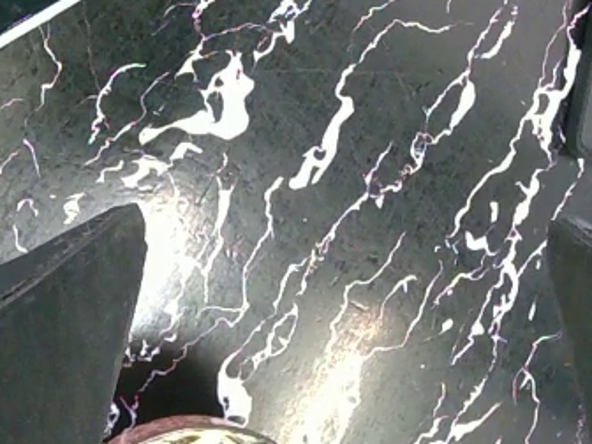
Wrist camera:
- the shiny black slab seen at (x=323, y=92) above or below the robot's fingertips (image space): above
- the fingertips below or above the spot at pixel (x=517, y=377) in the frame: above
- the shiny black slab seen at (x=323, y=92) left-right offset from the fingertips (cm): left by 1.6
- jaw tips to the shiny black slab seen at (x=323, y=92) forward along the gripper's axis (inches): 6.0
